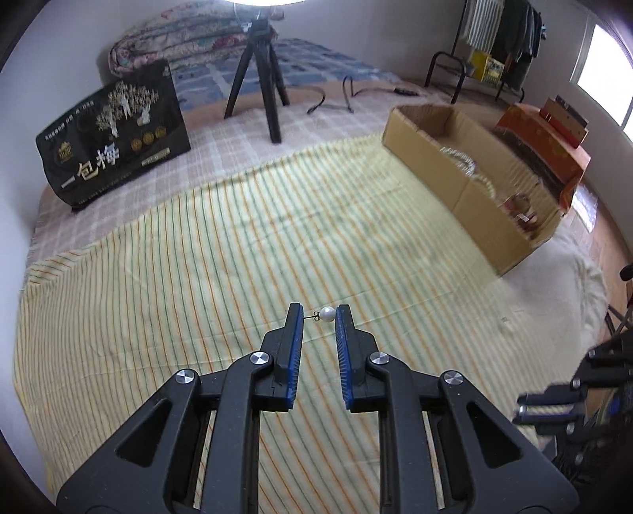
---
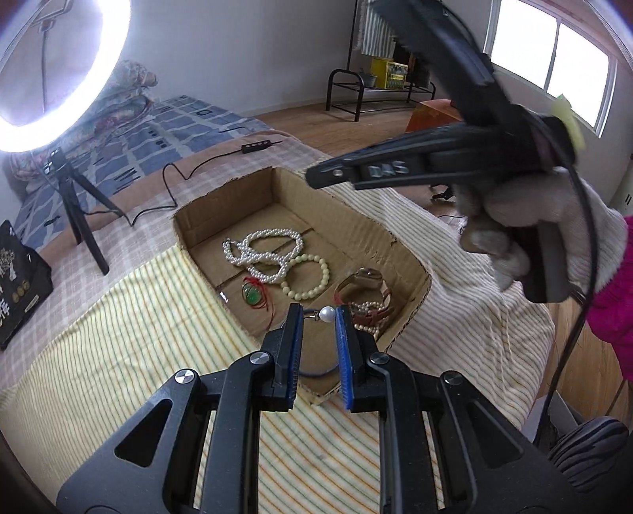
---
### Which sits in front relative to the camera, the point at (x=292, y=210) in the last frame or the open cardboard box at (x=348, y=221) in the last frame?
The open cardboard box at (x=348, y=221) in the last frame, by the look of it.

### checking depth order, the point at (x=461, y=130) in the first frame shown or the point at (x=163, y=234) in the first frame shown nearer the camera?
The point at (x=163, y=234) in the first frame shown is closer.

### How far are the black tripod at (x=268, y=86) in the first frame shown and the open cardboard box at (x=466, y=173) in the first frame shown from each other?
Around 0.283 metres, point to point.

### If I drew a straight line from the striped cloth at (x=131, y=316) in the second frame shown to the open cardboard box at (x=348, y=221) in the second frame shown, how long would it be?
Looks like 0.291 metres.

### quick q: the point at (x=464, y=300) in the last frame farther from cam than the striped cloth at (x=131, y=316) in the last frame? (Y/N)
Y

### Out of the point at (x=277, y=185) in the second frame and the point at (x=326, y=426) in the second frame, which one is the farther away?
The point at (x=277, y=185) in the second frame sits farther back.

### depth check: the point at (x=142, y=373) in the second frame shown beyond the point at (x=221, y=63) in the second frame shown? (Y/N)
N

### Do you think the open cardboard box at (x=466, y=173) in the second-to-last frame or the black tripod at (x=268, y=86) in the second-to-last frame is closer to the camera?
The open cardboard box is in front.

